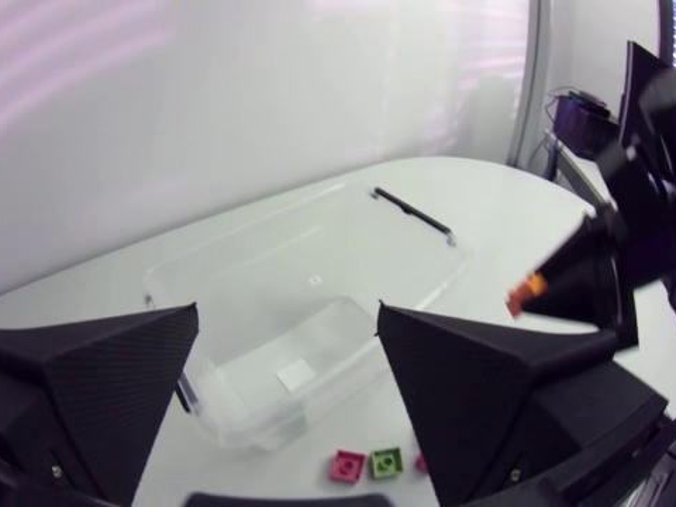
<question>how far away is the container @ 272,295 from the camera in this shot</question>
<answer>Approximately 38.1 centimetres</answer>
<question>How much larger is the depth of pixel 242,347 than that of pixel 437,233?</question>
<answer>Approximately 6.7 centimetres</answer>
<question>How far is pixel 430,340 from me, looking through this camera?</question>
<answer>Approximately 7.9 centimetres</answer>
